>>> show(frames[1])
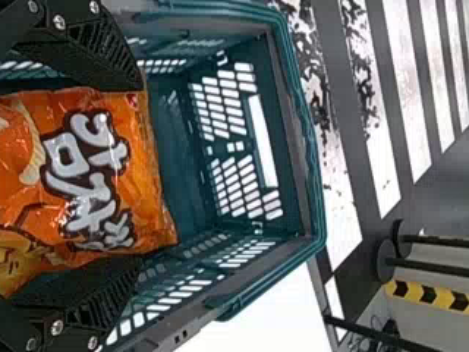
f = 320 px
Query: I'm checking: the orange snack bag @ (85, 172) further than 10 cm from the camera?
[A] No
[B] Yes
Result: B
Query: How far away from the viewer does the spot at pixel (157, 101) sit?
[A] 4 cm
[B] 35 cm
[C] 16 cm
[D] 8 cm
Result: B
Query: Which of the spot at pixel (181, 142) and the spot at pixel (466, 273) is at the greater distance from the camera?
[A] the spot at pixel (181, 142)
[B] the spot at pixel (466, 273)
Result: B
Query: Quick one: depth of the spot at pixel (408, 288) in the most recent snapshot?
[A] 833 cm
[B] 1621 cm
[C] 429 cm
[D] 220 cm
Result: D
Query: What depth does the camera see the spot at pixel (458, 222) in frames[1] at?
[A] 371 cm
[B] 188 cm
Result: A
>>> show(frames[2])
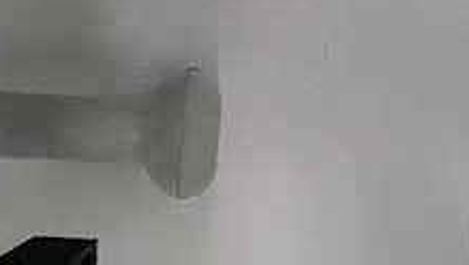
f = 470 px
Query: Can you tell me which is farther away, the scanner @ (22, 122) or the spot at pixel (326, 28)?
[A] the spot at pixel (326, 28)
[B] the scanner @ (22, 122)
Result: A
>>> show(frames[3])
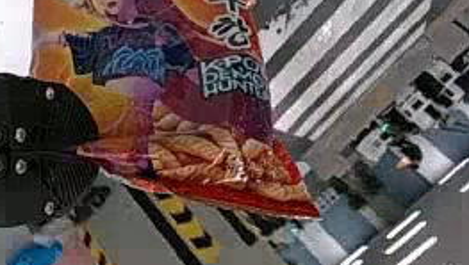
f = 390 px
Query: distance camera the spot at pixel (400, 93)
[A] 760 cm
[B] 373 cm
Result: A
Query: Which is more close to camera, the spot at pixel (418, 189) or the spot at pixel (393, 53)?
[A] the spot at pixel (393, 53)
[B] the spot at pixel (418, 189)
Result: A
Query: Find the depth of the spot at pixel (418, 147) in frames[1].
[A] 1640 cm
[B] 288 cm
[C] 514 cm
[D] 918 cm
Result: B
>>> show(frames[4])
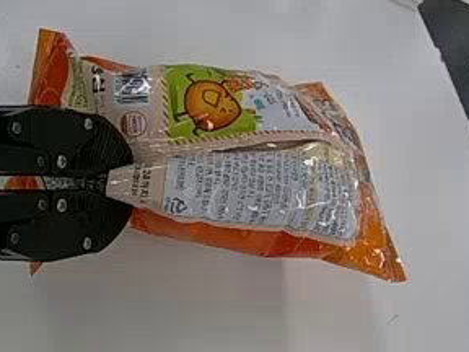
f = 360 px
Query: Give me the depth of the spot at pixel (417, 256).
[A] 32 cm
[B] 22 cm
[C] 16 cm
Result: A
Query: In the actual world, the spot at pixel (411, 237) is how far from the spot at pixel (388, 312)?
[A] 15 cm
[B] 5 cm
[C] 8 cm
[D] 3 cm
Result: C
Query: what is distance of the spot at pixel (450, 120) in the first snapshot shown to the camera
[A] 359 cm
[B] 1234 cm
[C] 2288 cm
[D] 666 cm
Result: A
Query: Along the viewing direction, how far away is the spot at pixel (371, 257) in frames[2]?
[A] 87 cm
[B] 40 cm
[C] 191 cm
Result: B
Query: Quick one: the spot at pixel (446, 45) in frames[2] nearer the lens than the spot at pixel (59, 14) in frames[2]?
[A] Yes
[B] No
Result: B
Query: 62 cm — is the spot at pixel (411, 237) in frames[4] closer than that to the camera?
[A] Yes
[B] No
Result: A
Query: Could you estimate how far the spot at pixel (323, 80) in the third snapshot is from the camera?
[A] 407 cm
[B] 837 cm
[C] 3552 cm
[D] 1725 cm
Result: A
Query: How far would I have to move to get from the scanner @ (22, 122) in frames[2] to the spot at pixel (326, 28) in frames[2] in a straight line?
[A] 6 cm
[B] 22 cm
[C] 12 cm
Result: B
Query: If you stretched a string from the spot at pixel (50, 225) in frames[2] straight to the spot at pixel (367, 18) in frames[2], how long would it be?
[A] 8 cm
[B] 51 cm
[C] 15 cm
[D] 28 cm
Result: D
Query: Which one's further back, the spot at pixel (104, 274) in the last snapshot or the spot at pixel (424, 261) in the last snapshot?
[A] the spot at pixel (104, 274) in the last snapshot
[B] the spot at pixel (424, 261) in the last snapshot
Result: B
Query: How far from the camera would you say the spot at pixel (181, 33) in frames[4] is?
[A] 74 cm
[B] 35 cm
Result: B
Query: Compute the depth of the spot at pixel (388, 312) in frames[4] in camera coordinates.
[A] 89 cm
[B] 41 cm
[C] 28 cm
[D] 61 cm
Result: C
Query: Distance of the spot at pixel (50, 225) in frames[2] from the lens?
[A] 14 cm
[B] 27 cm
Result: B
